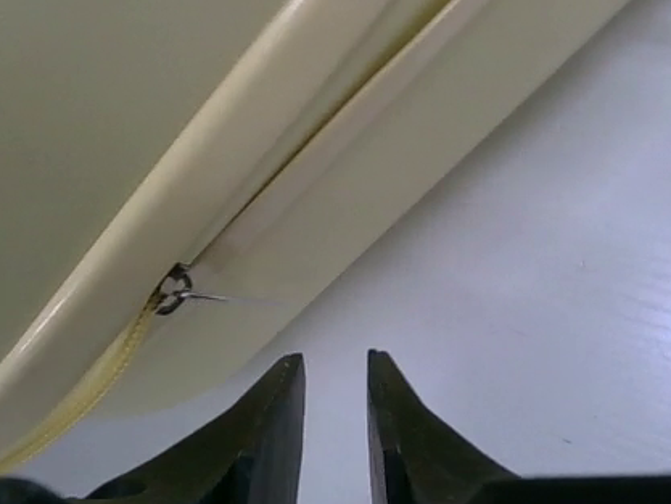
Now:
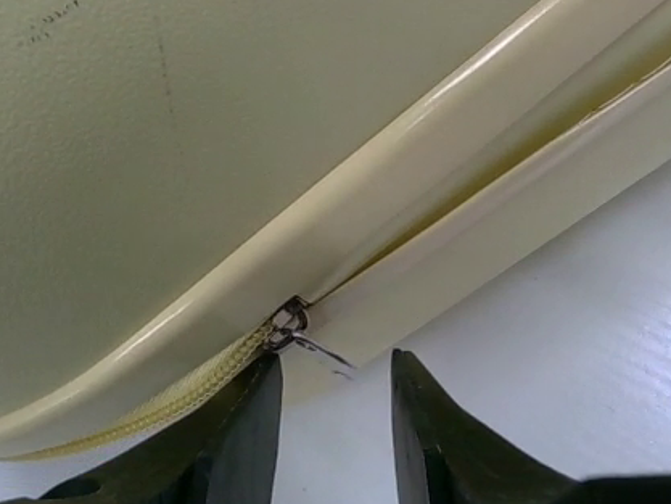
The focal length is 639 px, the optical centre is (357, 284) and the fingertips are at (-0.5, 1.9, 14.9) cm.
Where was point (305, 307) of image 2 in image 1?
[186, 270]
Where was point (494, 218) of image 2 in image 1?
[361, 151]
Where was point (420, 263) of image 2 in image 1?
[300, 201]
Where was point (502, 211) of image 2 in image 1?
[366, 144]
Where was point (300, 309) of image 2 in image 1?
[183, 274]
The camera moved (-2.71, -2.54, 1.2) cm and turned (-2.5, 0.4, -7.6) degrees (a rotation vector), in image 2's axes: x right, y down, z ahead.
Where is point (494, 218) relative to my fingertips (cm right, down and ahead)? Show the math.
In image 1: (361, 151)
Lens distortion: small
With the camera's turn undone = (361, 151) rotated by (2.5, -0.4, 7.6) degrees = (376, 123)
Disparity in x = 376 − 494 = -118 px
Pixels from centre = 376 − 357 = 19 px
Depth = (focal length × move right − pixels from centre × move ahead) ÷ disparity = (639 × (-2.71) − 19 × 1.2) ÷ (-118) = (-1731.69 − 22.8) ÷ (-118) = -1754.49 ÷ (-118) = 14.9 cm
Right of the camera = (x − centre x) × depth ÷ focal length = (494 − 357) × 14.9 ÷ 639 = 3.2 cm
Down from the camera = (y − centre y) × depth ÷ focal length = (218 − 284) × 14.9 ÷ 639 = -1.5 cm
From the fingertips = (right, down, depth) − fingertips = (3.2, -1.5, 14.9) − (-0.5, 1.9, 14.9) = (3.7, -3.4, 0.0) cm
Is that point where the fingertips would close? no
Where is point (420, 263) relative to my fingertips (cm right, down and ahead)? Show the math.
In image 1: (300, 201)
Lens distortion: small
With the camera's turn undone = (300, 201) rotated by (2.5, -0.4, 7.6) degrees = (309, 165)
Disparity in x = 309 − 420 = -111 px
Pixels from centre = 309 − 357 = -48 px
Depth = (focal length × move right − pixels from centre × move ahead) ÷ disparity = (639 × (-2.71) − (-48) × 1.2) ÷ (-111) = (-1731.69 − (-57.6)) ÷ (-111) = -1674.09 ÷ (-111) = 15.1 cm
Right of the camera = (x − centre x) × depth ÷ focal length = (420 − 357) × 15.1 ÷ 639 = 1.5 cm
Down from the camera = (y − centre y) × depth ÷ focal length = (263 − 284) × 15.1 ÷ 639 = -0.5 cm
From the fingertips = (right, down, depth) − fingertips = (1.5, -0.5, 15.1) − (-0.5, 1.9, 14.9) = (2.0, -2.4, 0.2) cm
Is that point where the fingertips would close? no
